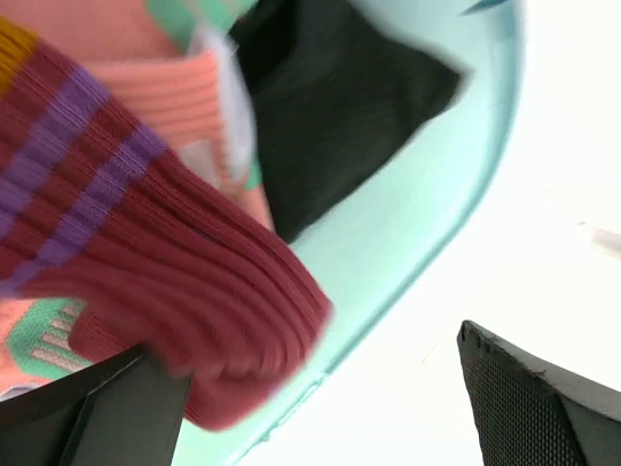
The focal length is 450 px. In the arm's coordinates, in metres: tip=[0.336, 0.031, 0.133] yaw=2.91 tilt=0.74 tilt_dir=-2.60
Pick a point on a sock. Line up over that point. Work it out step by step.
Sock: at (73, 203)
Where the gripper would land: (297, 314)
Error right in the image: about -0.063 m
Error up in the image: about 0.047 m
Image right, in the arm's axes = (cos(yaw), sin(yaw)) = (cos(2.91), sin(2.91)) = (-0.973, 0.230)
Image up, in the arm's axes = (-sin(yaw), cos(yaw)) = (-0.230, -0.973)
Move = error right * image right + error up * image up = -0.063 * (-0.973, 0.230) + 0.047 * (-0.230, -0.973) = (0.050, -0.060) m
New position = tip + move = (0.336, 0.031) + (0.050, -0.060) = (0.386, -0.029) m
Distance to move = sqrt(0.050^2 + (-0.060)^2) = 0.078 m
Already lined up (within 0.02 m)? 0.078 >= 0.02, so no
